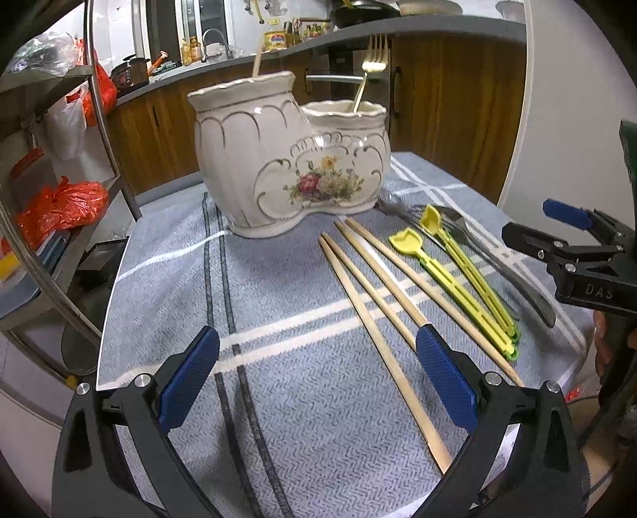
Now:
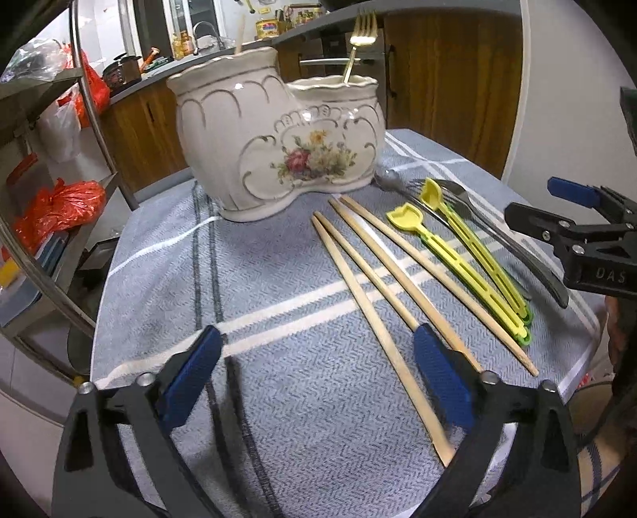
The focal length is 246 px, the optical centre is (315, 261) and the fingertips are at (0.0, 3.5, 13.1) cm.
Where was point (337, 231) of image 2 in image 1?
[343, 252]
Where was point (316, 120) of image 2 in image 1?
[328, 146]
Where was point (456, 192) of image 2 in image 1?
[453, 218]
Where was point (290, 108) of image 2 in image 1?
[305, 133]
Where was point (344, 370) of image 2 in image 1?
[349, 380]
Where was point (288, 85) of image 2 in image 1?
[302, 110]
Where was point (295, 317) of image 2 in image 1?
[303, 331]
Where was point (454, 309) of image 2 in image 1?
[448, 327]
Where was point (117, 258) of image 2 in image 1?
[125, 263]
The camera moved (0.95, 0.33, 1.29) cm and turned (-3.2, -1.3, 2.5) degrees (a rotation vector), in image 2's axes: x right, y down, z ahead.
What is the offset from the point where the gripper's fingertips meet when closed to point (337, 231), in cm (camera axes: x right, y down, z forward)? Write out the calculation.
Same point in image 1: (343, 252)
Lens distortion: small
Without the rotation = (343, 252) rotated by (3.2, 1.3, -2.5) degrees = (348, 237)
Shift in x = 348 - 337 = 11 px
Pixels from centre = 348 - 315 = 33 px
Depth = (focal length * move right - pixels from centre * move ahead) / shift = (246 * 0.95 - 33 * 1.29) / 11 = (233.7 - 42.57) / 11 = 191.13 / 11 = 17.4 cm
Right of the camera = (x - centre x) * depth / focal length = (337 - 315) * 17.4 / 246 = 1.6 cm
Down from the camera = (y - centre y) * depth / focal length = (231 - 261) * 17.4 / 246 = -2.1 cm
Offset = (right, down, depth) - fingertips = (1.6, -2.1, 17.4) - (0.0, 3.5, 13.1) = (1.6, -5.6, 4.3) cm
Between the fingers? no
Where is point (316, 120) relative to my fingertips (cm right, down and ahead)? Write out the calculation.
Same point in image 1: (328, 146)
Lens distortion: large, but it mostly cancels out here
Without the rotation = (328, 146) rotated by (3.2, 1.3, -2.5) degrees = (329, 128)
Shift in x = 329 - 316 = 13 px
Pixels from centre = 329 - 315 = 14 px
Depth = (focal length * move right - pixels from centre * move ahead) / shift = (246 * 0.95 - 14 * 1.29) / 13 = (233.7 - 18.06) / 13 = 215.64 / 13 = 16.6 cm
Right of the camera ≈ 0.1 cm
Down from the camera ≈ -10.8 cm
Offset = (right, down, depth) - fingertips = (0.1, -10.8, 16.6) - (0.0, 3.5, 13.1) = (0.1, -14.3, 3.5) cm
Between the fingers? no
